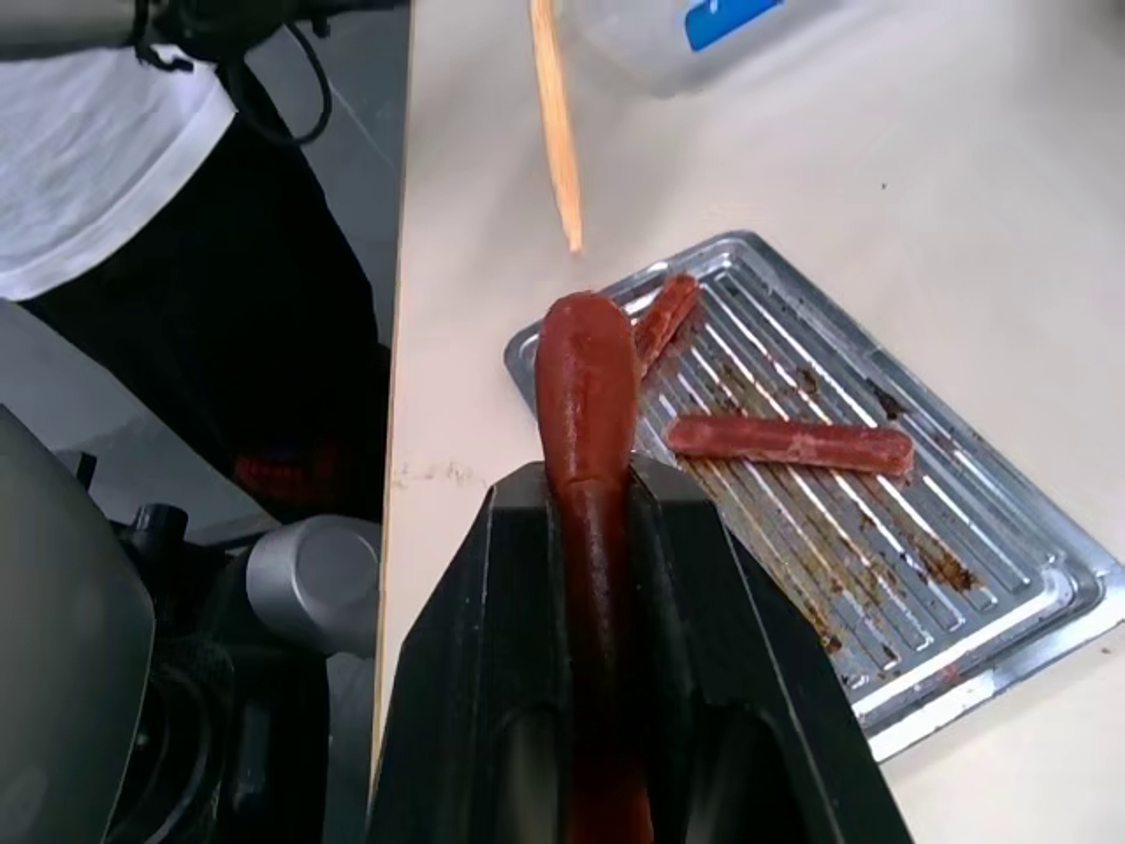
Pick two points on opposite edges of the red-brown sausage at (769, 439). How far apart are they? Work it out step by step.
Actual span ≈ 8.8 cm
Edge pixels: (667, 430), (912, 453)
Span in pixels = √((912 − 667)² + (453 − 430)²) = 246 px
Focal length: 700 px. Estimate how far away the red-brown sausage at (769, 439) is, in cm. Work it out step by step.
Distance = focal length × actual span / span in pixels = 700 × 8.8 / 246 = 25.0 cm
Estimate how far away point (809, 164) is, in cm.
35.1
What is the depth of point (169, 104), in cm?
50.5
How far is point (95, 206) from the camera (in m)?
0.514
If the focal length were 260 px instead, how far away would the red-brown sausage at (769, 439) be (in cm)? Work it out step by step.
Distance = focal length × actual span / span in pixels = 260 × 8.8 / 246 = 9.3 cm
